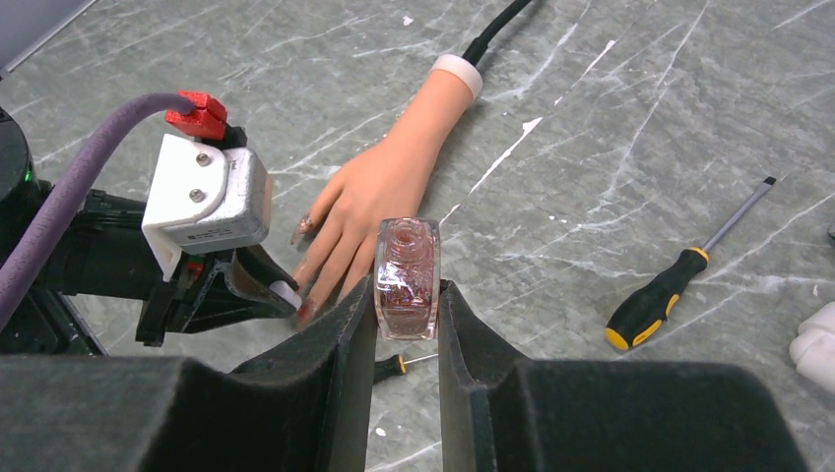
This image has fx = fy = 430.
Question: To pick up the polish bottle at [407, 263], how wide is it across?
Answer: 20 mm

Question: How big is the polish bottle at [407, 263] along its longest side?
Answer: 40 mm

Question: Work out whether the polish bottle at [407, 263] or the black-and-yellow screwdriver at [639, 317] is the more distant one.
Answer: the black-and-yellow screwdriver

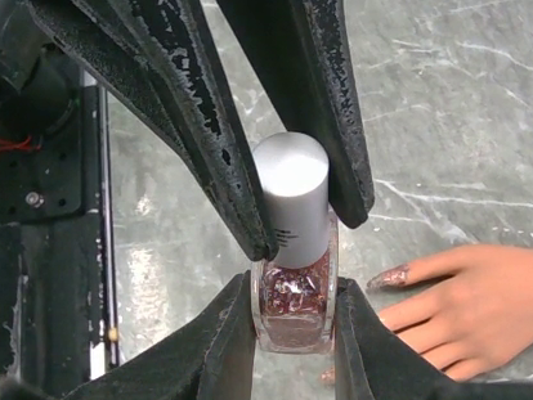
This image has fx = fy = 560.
Question: To pick up the white cap at [290, 156], how wide is it across?
Answer: 12 mm

